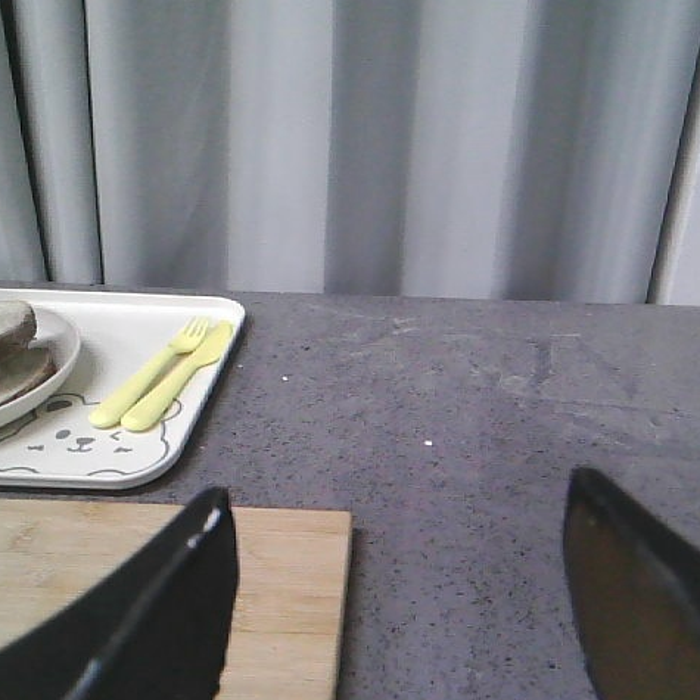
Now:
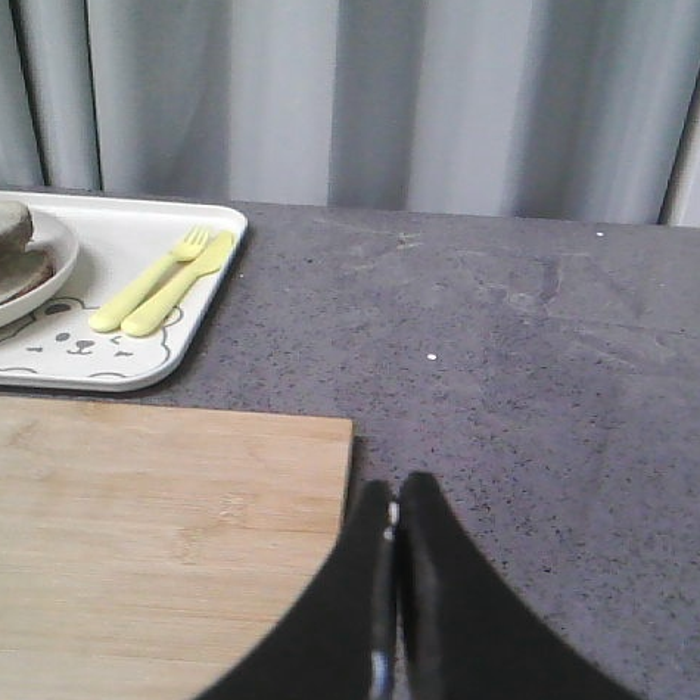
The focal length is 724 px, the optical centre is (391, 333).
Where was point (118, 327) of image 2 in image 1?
[118, 423]
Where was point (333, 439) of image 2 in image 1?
[332, 533]
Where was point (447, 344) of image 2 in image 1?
[443, 429]
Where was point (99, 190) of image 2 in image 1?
[100, 284]
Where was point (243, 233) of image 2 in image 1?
[242, 323]
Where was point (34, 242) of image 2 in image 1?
[37, 340]
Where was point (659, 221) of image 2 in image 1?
[647, 300]
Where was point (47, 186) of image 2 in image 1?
[50, 281]
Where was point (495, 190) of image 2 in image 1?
[486, 274]
